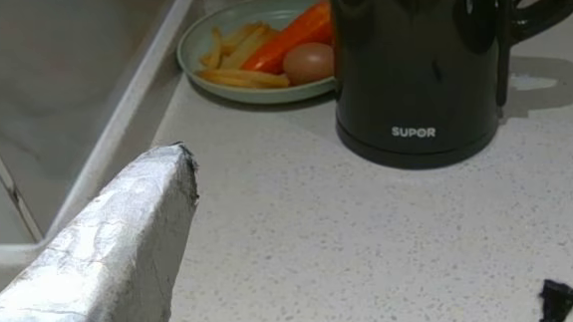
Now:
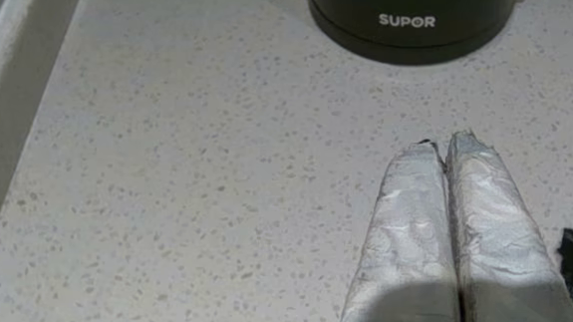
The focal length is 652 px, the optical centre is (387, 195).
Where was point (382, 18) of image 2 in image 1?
[394, 130]
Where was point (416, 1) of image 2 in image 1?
[420, 117]
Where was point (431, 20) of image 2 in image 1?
[432, 131]
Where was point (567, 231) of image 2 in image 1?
[547, 281]
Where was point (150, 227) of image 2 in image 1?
[212, 285]
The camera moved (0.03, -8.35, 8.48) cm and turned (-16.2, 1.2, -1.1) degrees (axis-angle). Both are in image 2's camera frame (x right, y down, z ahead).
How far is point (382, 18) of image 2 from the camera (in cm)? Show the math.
Match in image 1: (394, 130)
Lens distortion: small
Corrected for the turn = (394, 130) rotated by (16.2, -1.2, 1.1) degrees = (383, -67)
Parallax in y = -67 - 18 = -85 px
Pixels from centre = -67 - 195 = -262 px
Depth = (focal length × move down - pixels from centre × move ahead) / parallax = (652 × (-8.35) - (-262) × 8.48) / (-85) = (-5444.2 - (-2221.76)) / (-85) = -3222.44 / (-85) = 37.9 cm
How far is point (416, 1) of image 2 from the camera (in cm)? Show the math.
Match in image 1: (420, 117)
Lens distortion: small
Corrected for the turn = (420, 117) rotated by (16.2, -1.2, 1.1) degrees = (412, -81)
Parallax in y = -81 - 1 = -82 px
Pixels from centre = -81 - 195 = -276 px
Depth = (focal length × move down - pixels from centre × move ahead) / parallax = (652 × (-8.35) - (-276) × 8.48) / (-82) = (-5444.2 - (-2340.48)) / (-82) = -3103.72 / (-82) = 37.9 cm
